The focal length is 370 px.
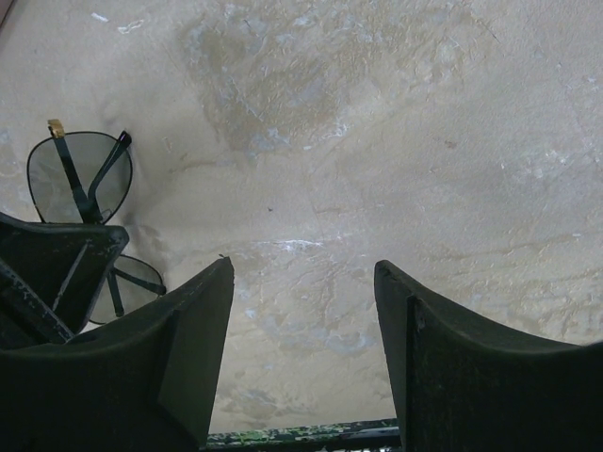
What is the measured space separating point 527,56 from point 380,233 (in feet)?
0.35

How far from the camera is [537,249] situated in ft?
0.63

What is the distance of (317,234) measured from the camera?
22.4cm

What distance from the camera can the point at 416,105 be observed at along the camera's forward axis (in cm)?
17.7

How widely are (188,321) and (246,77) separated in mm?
139

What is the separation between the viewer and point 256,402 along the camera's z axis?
31.9 centimetres

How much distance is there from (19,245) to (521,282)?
258 mm

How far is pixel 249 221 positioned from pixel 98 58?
127 millimetres

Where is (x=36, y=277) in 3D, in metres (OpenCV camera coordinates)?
(-0.135, 0.023, 0.182)

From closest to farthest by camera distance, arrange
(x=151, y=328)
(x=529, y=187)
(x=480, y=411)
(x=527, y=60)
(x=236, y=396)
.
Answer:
(x=480, y=411), (x=151, y=328), (x=527, y=60), (x=529, y=187), (x=236, y=396)

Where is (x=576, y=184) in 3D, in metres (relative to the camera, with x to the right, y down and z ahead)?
(0.127, -0.022, 0.173)

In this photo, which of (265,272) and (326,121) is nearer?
(326,121)

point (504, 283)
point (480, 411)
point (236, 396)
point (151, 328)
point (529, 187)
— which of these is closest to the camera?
point (480, 411)

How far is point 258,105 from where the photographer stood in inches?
7.77

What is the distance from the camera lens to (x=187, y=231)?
251 mm

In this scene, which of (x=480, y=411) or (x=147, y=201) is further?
(x=147, y=201)

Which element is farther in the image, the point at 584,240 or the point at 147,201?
the point at 147,201

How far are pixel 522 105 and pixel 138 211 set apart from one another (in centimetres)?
23.6

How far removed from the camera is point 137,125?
223 mm

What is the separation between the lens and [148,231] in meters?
0.26

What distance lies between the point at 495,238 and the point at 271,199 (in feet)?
0.41

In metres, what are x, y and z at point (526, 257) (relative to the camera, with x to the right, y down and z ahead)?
(0.117, 0.014, 0.196)

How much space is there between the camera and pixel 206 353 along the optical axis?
0.12m
